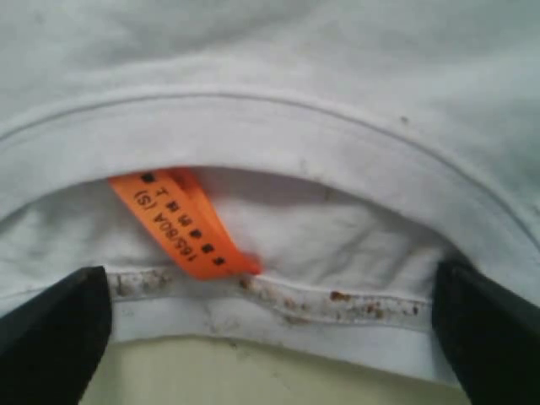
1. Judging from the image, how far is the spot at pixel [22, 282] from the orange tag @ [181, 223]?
6 cm
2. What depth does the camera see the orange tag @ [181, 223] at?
11 cm
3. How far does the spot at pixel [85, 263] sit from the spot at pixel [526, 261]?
12 cm
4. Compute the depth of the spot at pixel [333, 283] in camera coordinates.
12 cm
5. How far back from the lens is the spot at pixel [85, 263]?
12 cm
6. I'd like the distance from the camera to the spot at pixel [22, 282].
12 cm
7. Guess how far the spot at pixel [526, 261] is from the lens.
11 cm
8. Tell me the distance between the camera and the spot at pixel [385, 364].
12 cm
